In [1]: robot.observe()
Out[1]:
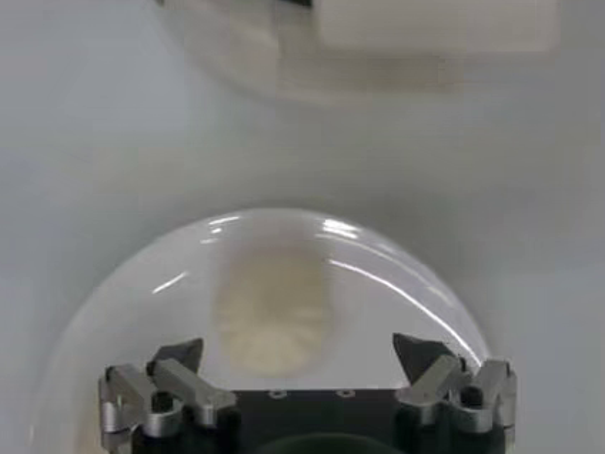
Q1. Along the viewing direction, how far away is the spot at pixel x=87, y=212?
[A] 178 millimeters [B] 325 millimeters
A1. B

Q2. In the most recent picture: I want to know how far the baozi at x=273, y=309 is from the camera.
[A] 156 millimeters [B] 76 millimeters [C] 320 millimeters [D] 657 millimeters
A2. C

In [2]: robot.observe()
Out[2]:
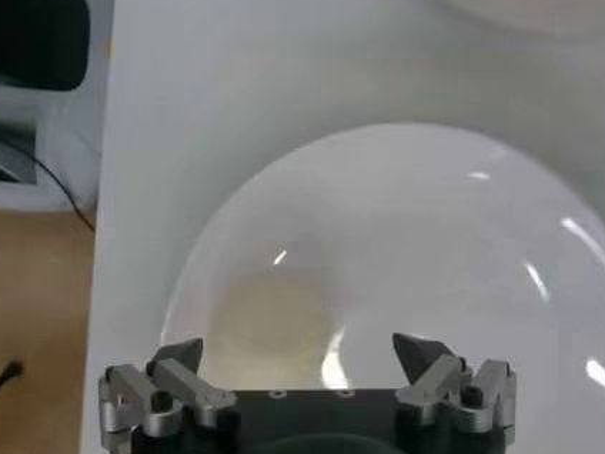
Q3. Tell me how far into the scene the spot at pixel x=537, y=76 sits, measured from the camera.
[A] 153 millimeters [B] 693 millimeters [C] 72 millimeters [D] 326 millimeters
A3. D

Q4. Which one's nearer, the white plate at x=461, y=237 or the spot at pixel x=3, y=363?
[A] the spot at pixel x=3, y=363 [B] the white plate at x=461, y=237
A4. B

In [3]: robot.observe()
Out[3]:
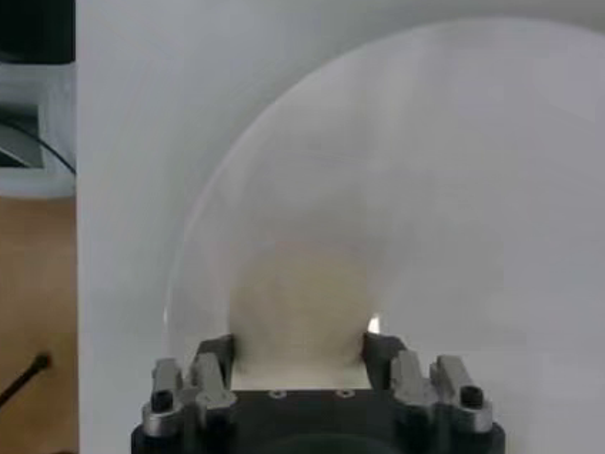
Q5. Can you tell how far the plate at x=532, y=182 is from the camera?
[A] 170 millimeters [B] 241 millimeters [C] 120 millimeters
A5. B

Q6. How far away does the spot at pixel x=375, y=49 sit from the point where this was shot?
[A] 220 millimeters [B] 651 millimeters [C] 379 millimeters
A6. A

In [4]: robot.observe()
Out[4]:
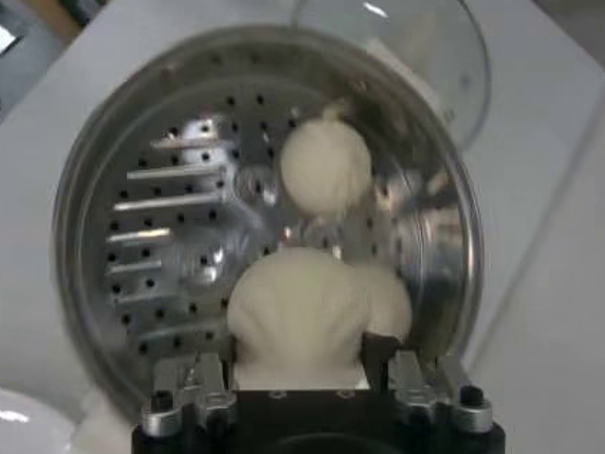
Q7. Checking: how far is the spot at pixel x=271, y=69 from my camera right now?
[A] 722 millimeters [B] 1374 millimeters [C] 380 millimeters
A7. C

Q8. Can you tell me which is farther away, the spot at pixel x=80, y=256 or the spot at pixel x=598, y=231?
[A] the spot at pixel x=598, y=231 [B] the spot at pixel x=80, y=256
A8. A

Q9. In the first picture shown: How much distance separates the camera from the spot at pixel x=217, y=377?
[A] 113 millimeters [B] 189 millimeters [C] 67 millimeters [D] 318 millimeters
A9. D

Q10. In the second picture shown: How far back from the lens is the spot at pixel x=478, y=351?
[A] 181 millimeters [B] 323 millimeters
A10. B

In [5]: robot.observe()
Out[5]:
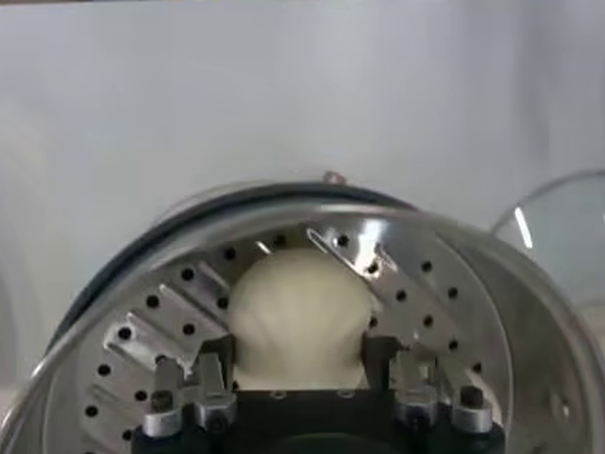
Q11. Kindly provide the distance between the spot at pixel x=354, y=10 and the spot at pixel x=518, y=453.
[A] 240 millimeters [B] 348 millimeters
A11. B

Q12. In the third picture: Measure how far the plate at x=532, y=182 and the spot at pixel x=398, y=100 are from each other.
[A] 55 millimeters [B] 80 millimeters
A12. B

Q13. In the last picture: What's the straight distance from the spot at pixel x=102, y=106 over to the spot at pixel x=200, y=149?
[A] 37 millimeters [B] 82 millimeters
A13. B

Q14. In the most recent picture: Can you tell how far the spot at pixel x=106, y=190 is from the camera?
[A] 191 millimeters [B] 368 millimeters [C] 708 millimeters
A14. B

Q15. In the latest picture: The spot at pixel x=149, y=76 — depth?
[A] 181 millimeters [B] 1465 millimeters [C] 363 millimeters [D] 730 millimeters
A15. C

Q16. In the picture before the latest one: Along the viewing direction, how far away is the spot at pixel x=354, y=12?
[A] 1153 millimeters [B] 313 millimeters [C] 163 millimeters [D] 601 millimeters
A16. D

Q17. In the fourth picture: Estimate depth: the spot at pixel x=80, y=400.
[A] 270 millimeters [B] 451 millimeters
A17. B

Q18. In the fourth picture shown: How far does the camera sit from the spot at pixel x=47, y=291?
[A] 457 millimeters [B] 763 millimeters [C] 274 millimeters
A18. A

